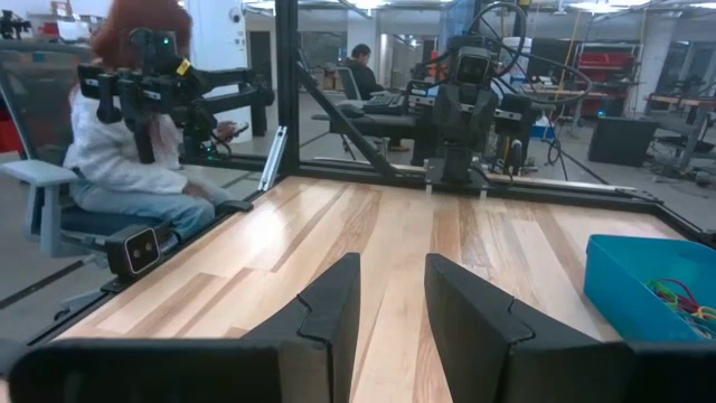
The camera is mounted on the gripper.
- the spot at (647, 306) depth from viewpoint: 12 inches
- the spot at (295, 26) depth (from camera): 28 inches
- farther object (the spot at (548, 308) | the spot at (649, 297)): the spot at (548, 308)
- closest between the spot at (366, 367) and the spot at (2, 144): the spot at (366, 367)
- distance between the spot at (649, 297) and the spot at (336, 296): 14 inches
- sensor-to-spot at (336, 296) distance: 3 inches
